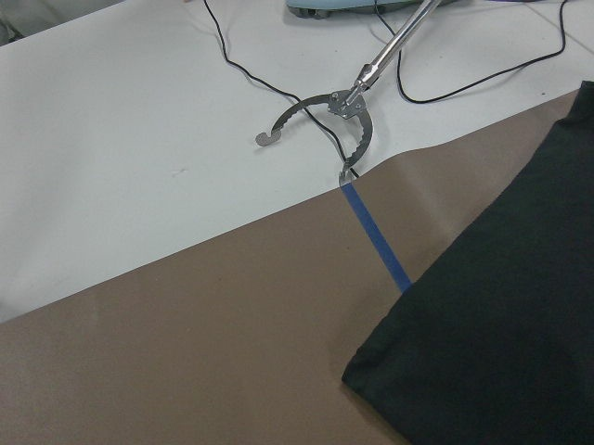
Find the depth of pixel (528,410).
That's 255 millimetres.
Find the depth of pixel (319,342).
That's 308 millimetres.
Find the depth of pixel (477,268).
That's 303 millimetres.
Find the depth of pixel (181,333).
That's 329 millimetres.
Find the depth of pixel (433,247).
That's 333 millimetres.
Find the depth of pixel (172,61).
That's 704 millimetres.
